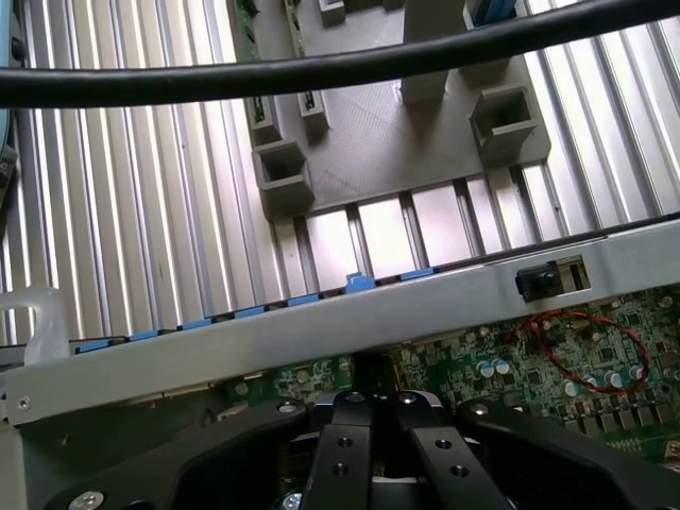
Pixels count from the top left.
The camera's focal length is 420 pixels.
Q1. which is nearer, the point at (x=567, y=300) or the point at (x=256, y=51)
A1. Should be the point at (x=567, y=300).

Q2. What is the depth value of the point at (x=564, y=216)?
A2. Close to 28.7 cm.

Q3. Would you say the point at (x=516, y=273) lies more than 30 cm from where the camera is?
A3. no

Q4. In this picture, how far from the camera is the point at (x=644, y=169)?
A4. Approximately 28.6 cm.

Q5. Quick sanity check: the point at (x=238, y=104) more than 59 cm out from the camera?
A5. no

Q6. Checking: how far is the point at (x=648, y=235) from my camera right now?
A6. Somewhere near 11.6 cm.

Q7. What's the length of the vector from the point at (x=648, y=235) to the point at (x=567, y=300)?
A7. Roughly 2.9 cm in a straight line.

